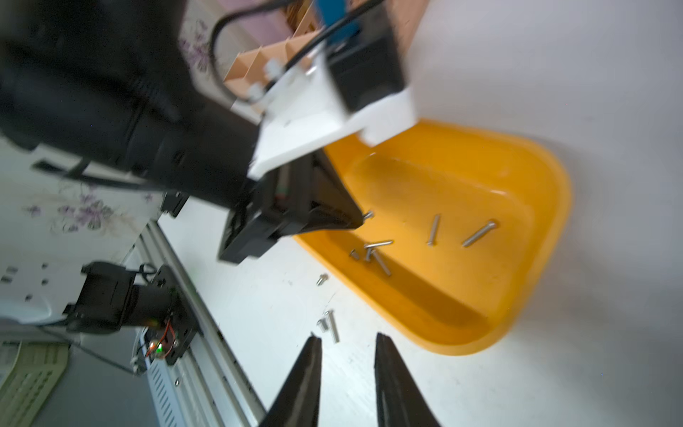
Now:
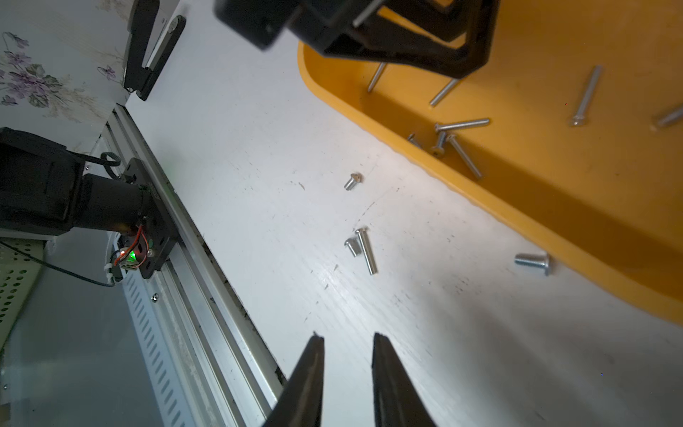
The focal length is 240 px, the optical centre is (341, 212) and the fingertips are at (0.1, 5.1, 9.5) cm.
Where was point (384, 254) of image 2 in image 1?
[342, 328]
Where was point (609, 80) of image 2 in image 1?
[442, 222]
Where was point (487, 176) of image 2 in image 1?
[393, 274]
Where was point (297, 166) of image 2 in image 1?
[287, 268]
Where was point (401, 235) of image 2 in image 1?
[351, 314]
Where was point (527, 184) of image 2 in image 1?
[412, 279]
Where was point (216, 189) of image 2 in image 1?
[230, 288]
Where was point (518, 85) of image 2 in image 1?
[404, 222]
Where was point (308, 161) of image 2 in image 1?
[294, 266]
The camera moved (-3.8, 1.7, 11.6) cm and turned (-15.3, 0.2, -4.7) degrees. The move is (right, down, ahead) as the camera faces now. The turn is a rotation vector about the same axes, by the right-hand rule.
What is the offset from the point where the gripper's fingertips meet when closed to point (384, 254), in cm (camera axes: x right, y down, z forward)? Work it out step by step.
In image 1: (342, 328)
Lens distortion: small
With the camera's turn undone = (342, 328) rotated by (15.3, -0.2, 4.7) degrees = (335, 256)
Shift in x = 335 - 384 = -49 px
Pixels from centre = 335 - 341 = -6 px
Depth = (focal length * move right - pixels from centre * move ahead) / shift = (240 * (-3.8) - (-6) * 11.6) / (-49) = (-912 - (-69.6)) / (-49) = -842.4 / (-49) = 17.2 cm
Right of the camera: about 3.0 cm
Down from the camera: about 2.8 cm
Offset = (right, down, depth) - fingertips = (3.0, 2.8, 17.2) - (0.1, 5.1, 9.5) = (2.9, -2.3, 7.7) cm
Between the fingers? no
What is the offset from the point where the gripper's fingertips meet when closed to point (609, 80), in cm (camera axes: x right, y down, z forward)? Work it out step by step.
In image 1: (442, 222)
Lens distortion: small
With the camera's turn undone = (442, 222) rotated by (15.3, -0.2, 4.7) degrees = (445, 166)
Shift in x = 445 - 609 = -164 px
Pixels from centre = 445 - 341 = 104 px
Depth = (focal length * move right - pixels from centre * move ahead) / shift = (240 * (-3.8) - 104 * 11.6) / (-164) = (-912 - 1206.4) / (-164) = -2118.4 / (-164) = 12.9 cm
Right of the camera: about 14.5 cm
Down from the camera: about -6.6 cm
Offset = (right, down, depth) - fingertips = (14.5, -6.6, 12.9) - (0.1, 5.1, 9.5) = (14.4, -11.7, 3.4) cm
Between the fingers? no
